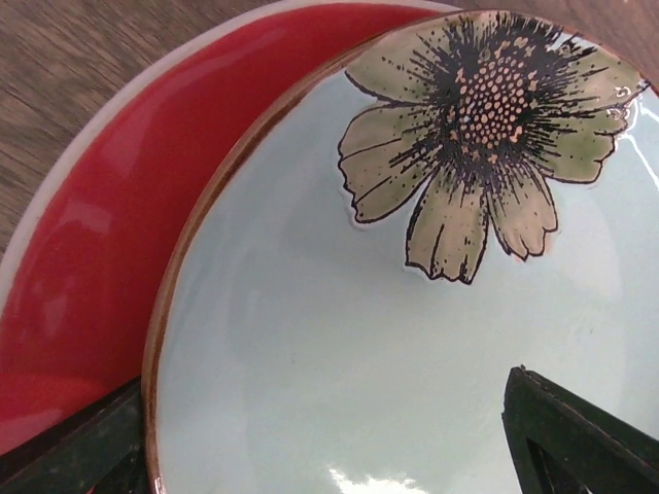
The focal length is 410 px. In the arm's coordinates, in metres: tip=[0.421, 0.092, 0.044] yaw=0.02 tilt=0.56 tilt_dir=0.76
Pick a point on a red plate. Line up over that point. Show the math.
Red plate: at (85, 259)
Where the gripper would land: (318, 381)
Error right in the image ≈ -0.050 m
Error up in the image ≈ 0.034 m
Image right, in the arm's axes = (cos(yaw), sin(yaw)) = (cos(0.02), sin(0.02)) = (1.000, 0.020)
Image up, in the arm's axes = (-sin(yaw), cos(yaw)) = (-0.020, 1.000)
Move = error right × image right + error up × image up = -0.050 × (1.000, 0.020) + 0.034 × (-0.020, 1.000) = (-0.051, 0.033) m
Target = tip + move = (0.421, 0.092) + (-0.051, 0.033) = (0.370, 0.125) m
Distance to move = √((-0.051)² + 0.033²) = 0.061 m
Lined up before moving (within 0.02 m)? 0.061 ≥ 0.02, so no
